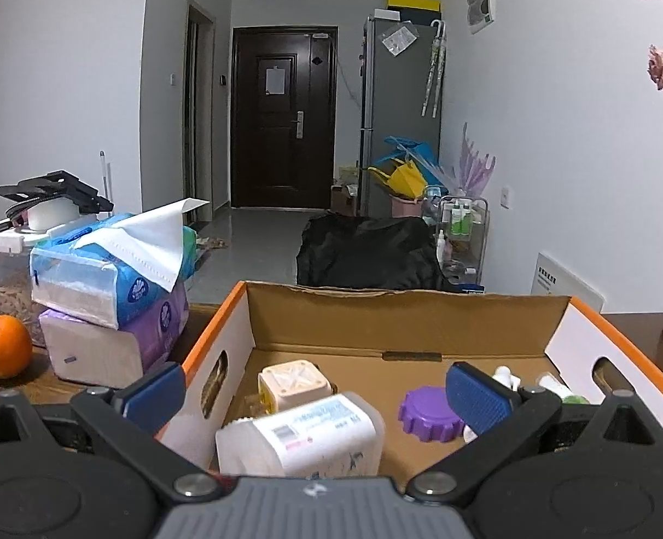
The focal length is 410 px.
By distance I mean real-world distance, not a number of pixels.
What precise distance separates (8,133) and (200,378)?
3139 mm

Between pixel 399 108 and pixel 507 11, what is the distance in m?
1.280

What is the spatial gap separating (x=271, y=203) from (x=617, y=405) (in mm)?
4720

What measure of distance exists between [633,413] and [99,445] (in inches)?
4.87

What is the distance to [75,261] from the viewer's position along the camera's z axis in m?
0.269

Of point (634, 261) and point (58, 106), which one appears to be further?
point (58, 106)

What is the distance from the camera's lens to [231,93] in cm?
424.0

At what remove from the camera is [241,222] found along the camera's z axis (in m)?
3.978

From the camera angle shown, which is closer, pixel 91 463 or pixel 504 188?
pixel 91 463

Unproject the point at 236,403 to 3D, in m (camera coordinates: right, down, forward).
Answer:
(-0.074, 0.106, 0.307)

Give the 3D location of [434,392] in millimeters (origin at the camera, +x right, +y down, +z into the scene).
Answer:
(81, 96, 304)

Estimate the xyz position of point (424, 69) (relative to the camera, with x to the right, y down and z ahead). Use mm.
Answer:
(672, -1417, 2615)

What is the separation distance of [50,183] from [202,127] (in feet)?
12.162

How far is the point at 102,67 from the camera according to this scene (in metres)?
2.103

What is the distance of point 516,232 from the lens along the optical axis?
1.575 meters

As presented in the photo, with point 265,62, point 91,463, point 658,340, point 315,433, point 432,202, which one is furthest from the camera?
point 265,62

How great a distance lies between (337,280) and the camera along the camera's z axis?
143.1 centimetres

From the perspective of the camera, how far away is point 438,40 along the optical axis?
2515 millimetres

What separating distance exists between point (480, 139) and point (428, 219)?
51.4 cm

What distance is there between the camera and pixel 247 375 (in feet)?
1.131

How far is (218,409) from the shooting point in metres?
0.273

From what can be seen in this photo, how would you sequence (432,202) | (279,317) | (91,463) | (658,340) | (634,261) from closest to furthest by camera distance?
(91,463) → (279,317) → (658,340) → (634,261) → (432,202)

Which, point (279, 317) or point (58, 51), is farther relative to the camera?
point (58, 51)
